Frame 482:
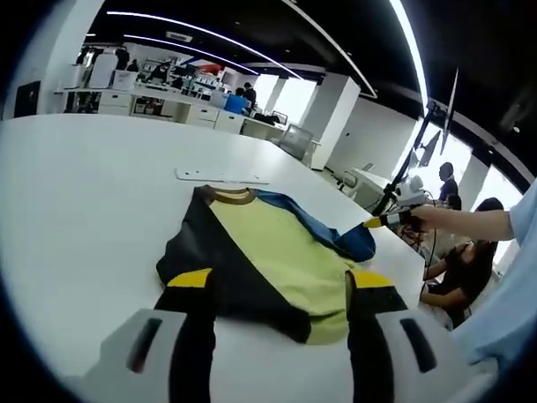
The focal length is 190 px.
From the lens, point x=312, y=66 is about 3993 millimetres away.
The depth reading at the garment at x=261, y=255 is 297 millimetres.
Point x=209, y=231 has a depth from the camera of 285 millimetres.
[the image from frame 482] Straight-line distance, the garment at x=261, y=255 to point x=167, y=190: 232 millimetres.
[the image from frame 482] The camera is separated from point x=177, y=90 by 4035 millimetres.
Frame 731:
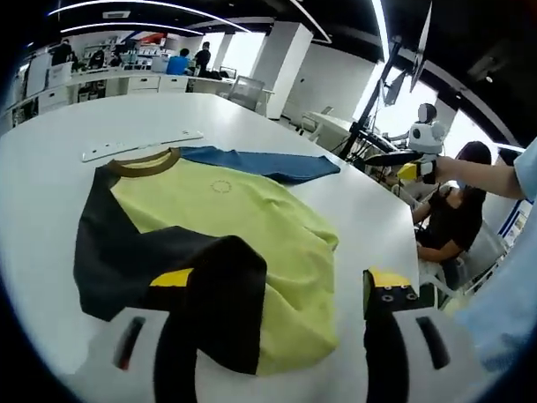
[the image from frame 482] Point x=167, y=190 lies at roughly 346 millimetres from the camera.
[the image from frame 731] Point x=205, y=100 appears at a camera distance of 753 millimetres.
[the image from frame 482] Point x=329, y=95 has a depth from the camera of 3813 millimetres.
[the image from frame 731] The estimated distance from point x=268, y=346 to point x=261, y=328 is 16 millimetres.
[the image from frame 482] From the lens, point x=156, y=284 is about 180 millimetres away.
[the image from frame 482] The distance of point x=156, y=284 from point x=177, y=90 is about 5535 millimetres.
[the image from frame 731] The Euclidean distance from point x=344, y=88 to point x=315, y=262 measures 4962 millimetres.
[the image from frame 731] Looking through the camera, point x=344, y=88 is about 3771 millimetres away.
